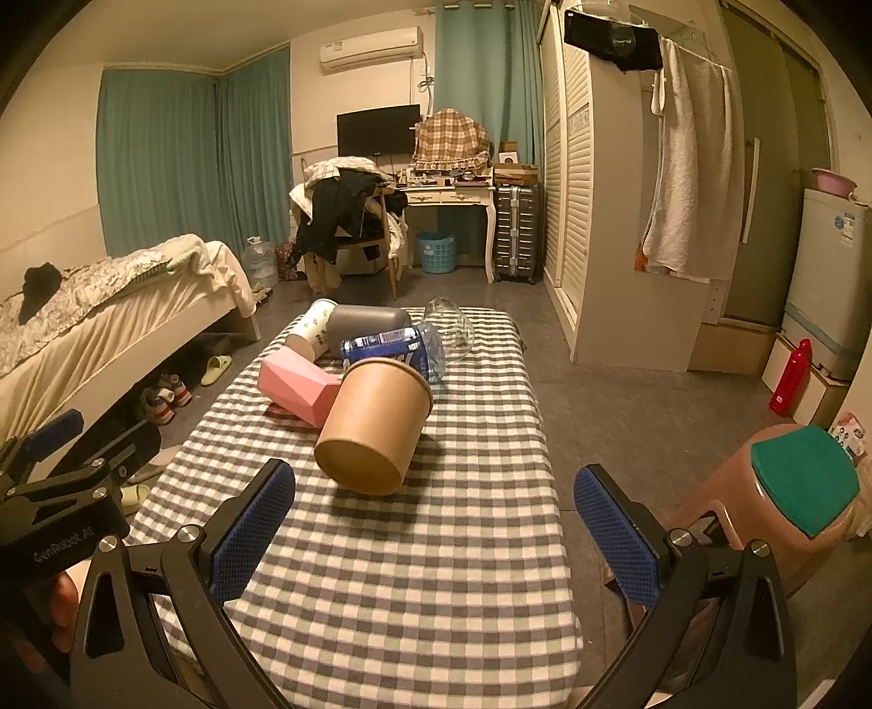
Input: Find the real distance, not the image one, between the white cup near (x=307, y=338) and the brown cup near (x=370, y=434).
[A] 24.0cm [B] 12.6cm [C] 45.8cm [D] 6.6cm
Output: A
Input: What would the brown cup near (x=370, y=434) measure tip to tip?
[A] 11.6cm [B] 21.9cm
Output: A
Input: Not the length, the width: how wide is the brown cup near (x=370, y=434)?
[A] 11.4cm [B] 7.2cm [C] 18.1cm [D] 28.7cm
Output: B
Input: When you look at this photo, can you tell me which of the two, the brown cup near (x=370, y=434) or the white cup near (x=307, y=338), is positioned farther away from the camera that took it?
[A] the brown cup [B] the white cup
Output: B
